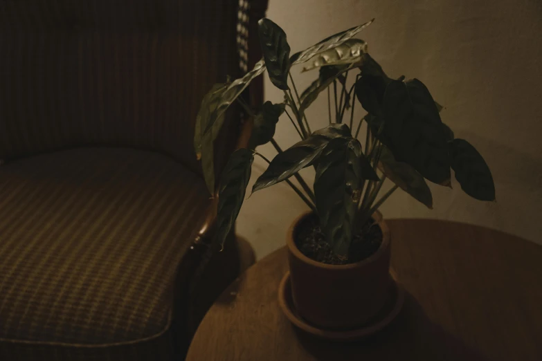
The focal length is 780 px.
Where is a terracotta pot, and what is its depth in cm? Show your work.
Position in the image: (339, 284)
Opposite edges: (292, 285), (390, 283)
Size in pixels = √((390 - 292)² + (285 - 283)²) = 98 px
Physical size ≈ 14.0 cm
Depth = focal length · physical size / size in pixels = 780 · 14.0 / 98 = 111.4 cm
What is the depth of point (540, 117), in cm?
153.5
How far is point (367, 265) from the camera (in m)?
1.081
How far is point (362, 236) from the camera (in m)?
1.154
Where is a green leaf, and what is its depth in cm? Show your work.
Position in the image: (338, 191)
Opposite edges: (336, 254), (339, 137)
Size in pixels = √((339 - 336)² + (254 - 137)²) = 117 px
Physical size ≈ 14.3 cm
Depth = focal length · physical size / size in pixels = 780 · 14.3 / 117 = 95.3 cm
